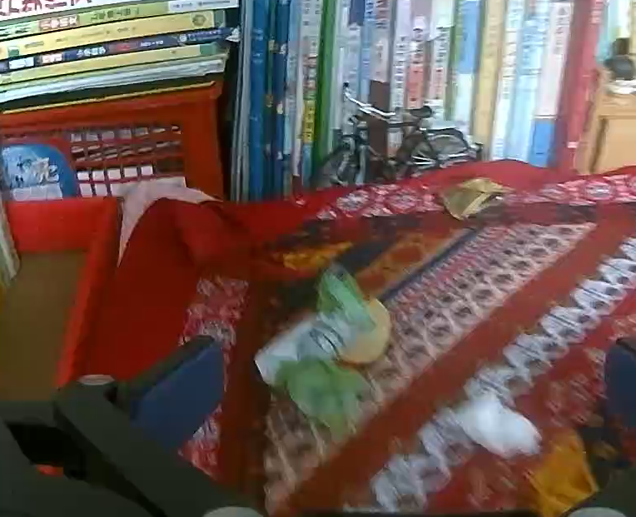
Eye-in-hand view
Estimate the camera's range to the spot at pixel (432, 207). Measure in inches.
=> 23.2 in.
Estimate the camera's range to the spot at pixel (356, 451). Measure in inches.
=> 15.0 in.
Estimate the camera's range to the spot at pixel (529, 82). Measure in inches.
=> 23.7 in.
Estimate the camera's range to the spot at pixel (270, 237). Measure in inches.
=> 20.9 in.
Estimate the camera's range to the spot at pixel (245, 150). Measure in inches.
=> 22.3 in.
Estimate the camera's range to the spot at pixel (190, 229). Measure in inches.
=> 19.8 in.
